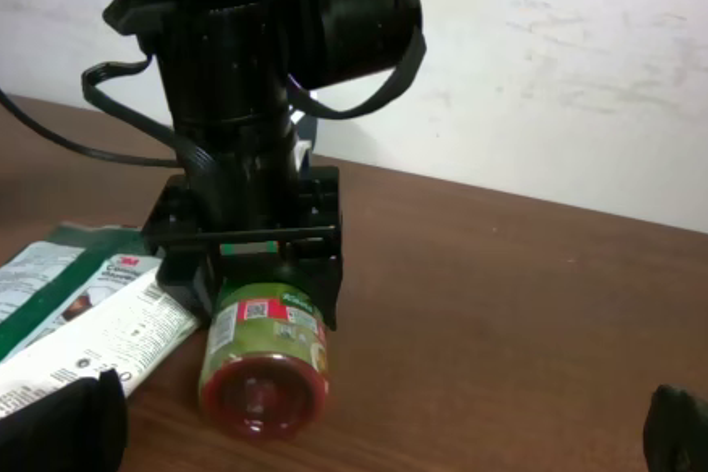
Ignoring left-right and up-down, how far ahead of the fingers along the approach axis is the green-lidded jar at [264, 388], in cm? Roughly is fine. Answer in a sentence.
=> Projected onto the approach axis, the distance from the fingertips to the green-lidded jar at [264, 388] comes to 11 cm.
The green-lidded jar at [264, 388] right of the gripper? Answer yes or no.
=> No.
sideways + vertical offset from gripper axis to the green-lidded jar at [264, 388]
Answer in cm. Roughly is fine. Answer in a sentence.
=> To line the gripper up with the green-lidded jar at [264, 388] in its own frame, it should move 5 cm to the left and 10 cm down.
